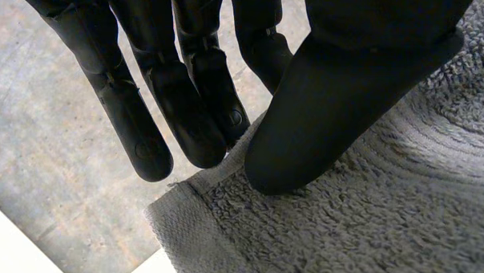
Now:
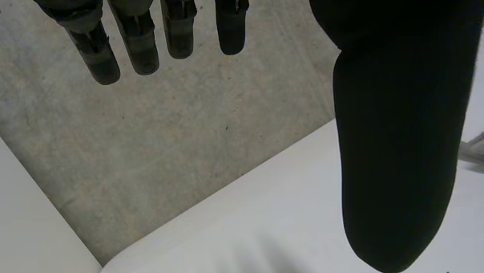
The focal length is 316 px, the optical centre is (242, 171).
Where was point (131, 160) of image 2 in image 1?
[116, 170]
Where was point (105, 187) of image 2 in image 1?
[89, 207]
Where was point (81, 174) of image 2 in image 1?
[58, 195]
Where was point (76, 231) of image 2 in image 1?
[61, 265]
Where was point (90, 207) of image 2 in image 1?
[74, 234]
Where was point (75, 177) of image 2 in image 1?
[51, 198]
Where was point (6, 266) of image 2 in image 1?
out of view
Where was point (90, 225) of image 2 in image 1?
[77, 255]
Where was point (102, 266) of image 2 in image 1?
out of view
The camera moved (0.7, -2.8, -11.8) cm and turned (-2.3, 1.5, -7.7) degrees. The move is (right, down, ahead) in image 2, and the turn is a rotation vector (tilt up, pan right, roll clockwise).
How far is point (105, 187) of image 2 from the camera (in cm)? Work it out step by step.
Match in image 1: (89, 207)
Lens distortion: small
Without the rotation = (89, 207) rotated by (2.3, -1.5, 7.7) degrees = (76, 173)
Shift in x = 76 - 105 = -29 px
Pixels from centre = 76 - 242 = -166 px
Depth = (focal length · move right - pixels from centre · move ahead) / shift = (316 · 0.7 - (-166) · (-11.8)) / (-29) = (221.2 - 1958.8) / (-29) = -1737.6 / (-29) = 59.9 cm
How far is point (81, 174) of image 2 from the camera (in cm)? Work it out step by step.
Match in image 1: (58, 195)
Lens distortion: small
Without the rotation = (58, 195) rotated by (2.3, -1.5, 7.7) degrees = (46, 157)
Shift in x = 46 - 81 = -35 px
Pixels from centre = 46 - 242 = -196 px
Depth = (focal length · move right - pixels from centre · move ahead) / shift = (316 · 0.7 - (-196) · (-11.8)) / (-35) = (221.2 - 2312.8) / (-35) = -2091.6 / (-35) = 59.8 cm
